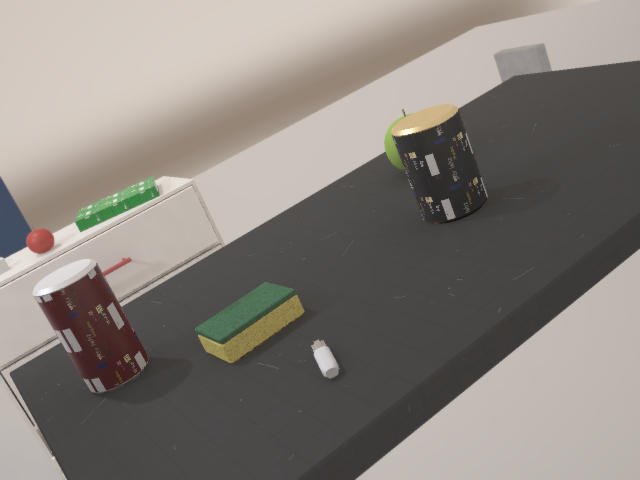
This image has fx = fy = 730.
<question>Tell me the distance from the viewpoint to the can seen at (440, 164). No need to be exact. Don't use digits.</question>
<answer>Seventy-five centimetres.</answer>
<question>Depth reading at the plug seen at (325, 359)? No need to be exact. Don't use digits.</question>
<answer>Fifty-nine centimetres.</answer>
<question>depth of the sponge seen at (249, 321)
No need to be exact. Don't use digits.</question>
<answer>Sixty-eight centimetres.</answer>
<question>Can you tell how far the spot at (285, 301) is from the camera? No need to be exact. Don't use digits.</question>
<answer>Seventy centimetres.</answer>
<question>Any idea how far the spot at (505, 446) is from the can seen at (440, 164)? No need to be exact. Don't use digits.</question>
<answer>Ninety-seven centimetres.</answer>
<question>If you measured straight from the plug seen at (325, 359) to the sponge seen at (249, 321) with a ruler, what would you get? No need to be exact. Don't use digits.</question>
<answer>Eleven centimetres.</answer>
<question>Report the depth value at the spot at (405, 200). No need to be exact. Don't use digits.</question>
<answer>Ninety centimetres.</answer>
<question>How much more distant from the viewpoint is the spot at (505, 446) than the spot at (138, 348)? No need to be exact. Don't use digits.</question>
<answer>Eighty centimetres.</answer>
